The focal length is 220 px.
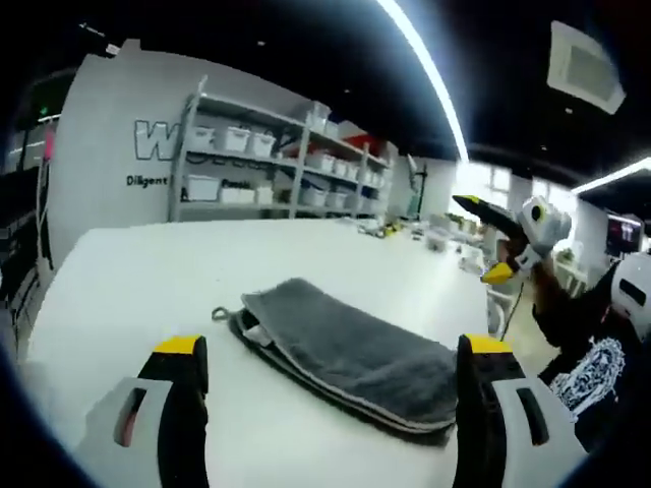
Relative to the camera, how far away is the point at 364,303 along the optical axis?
454 millimetres

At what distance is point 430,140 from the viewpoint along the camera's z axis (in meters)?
4.66

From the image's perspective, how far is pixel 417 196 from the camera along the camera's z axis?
2.20 metres

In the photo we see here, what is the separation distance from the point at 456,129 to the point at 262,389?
426.2cm

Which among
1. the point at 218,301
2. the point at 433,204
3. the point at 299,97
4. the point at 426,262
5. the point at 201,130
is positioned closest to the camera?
the point at 218,301

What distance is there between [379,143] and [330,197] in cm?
237.1

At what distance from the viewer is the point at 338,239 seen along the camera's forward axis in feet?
3.44

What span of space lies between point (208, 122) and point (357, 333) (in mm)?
2792

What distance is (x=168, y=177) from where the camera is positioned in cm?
186.6

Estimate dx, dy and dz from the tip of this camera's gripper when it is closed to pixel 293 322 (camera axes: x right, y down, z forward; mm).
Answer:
(-50, 65, 170)

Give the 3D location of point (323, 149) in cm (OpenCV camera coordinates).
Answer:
(-9.8, -167.6, 362.1)

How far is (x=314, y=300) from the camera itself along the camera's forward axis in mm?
368

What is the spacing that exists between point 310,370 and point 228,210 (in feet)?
9.22

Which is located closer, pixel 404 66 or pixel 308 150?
pixel 404 66

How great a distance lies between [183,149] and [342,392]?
2.25 meters

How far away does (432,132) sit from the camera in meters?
4.26

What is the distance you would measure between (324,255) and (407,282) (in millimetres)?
295

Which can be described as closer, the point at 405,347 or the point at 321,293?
the point at 405,347

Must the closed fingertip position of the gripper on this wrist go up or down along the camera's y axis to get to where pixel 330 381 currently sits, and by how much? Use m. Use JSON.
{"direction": "down", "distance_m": 0.103}

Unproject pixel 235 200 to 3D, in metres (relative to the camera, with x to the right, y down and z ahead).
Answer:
(-1.098, -0.498, 2.322)

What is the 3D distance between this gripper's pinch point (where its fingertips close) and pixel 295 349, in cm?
15.0

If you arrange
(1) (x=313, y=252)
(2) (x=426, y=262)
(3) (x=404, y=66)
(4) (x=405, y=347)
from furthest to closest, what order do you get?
(3) (x=404, y=66), (2) (x=426, y=262), (1) (x=313, y=252), (4) (x=405, y=347)

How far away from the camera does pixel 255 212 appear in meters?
2.98

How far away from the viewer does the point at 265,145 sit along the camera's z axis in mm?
2144

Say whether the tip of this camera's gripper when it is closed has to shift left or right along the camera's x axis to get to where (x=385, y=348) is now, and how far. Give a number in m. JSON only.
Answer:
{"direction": "right", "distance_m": 0.080}

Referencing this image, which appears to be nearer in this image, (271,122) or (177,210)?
(177,210)

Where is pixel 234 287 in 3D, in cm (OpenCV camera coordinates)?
(-20.1, 9.3, 41.8)
